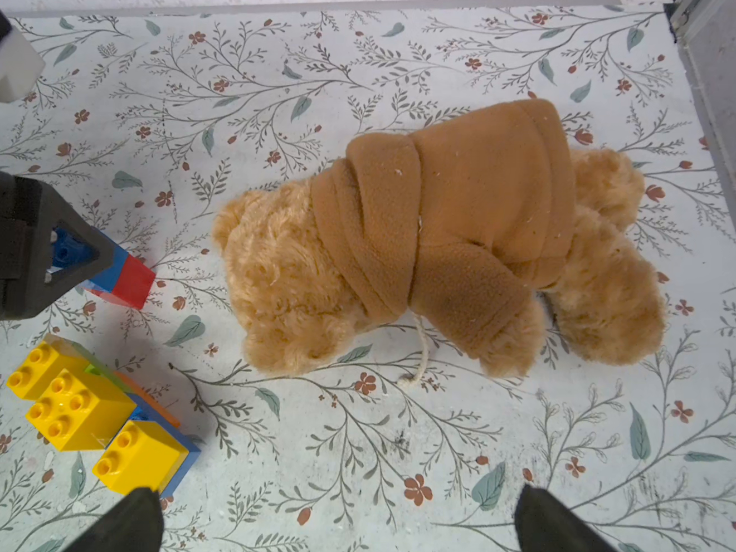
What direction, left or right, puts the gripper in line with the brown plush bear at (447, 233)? right
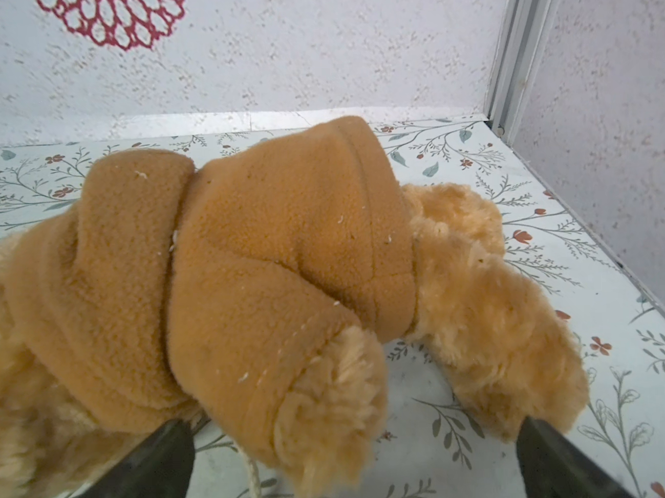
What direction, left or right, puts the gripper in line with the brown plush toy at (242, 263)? left
